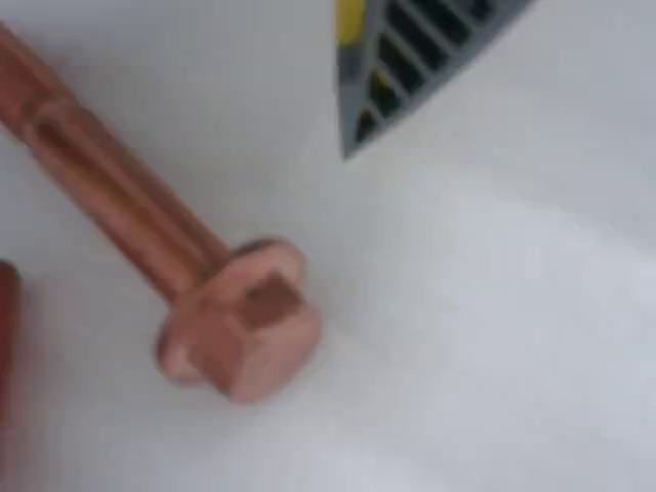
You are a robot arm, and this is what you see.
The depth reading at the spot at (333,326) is 14 centimeters.
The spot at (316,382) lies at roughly 14 centimeters from the camera.
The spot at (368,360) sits 14 centimeters from the camera.
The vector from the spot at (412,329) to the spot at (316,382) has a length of 3 centimeters.
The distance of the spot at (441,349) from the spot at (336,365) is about 3 centimeters.
